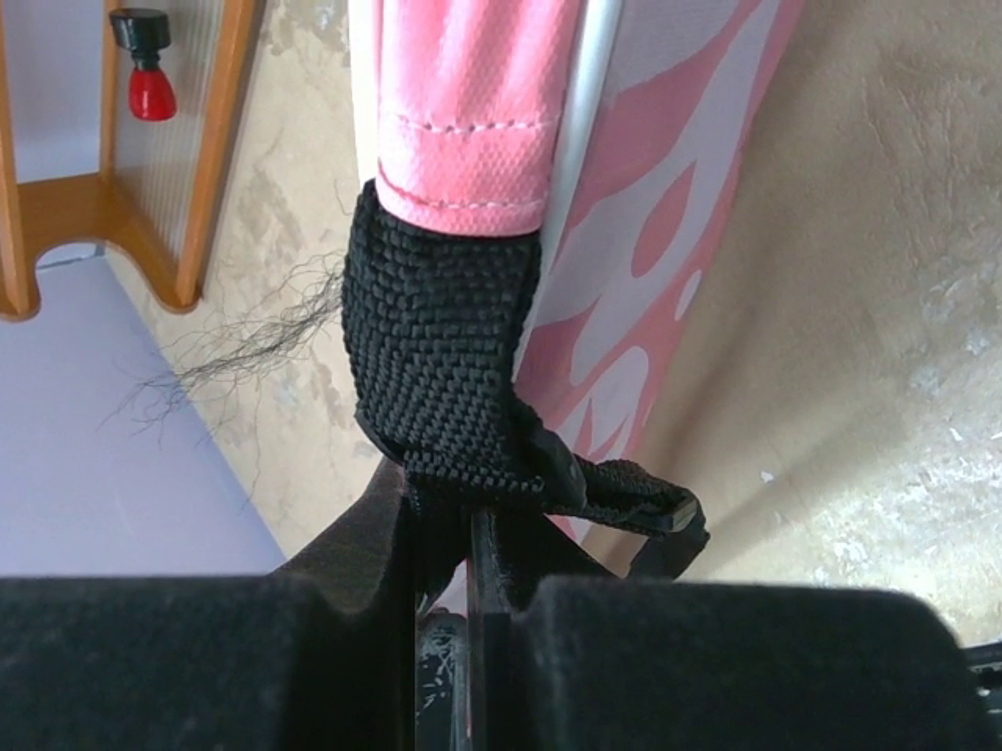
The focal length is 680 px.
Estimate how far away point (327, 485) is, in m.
0.635
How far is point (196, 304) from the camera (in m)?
0.675
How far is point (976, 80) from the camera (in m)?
0.211
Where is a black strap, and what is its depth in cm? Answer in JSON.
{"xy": [437, 288], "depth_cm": 9.5}
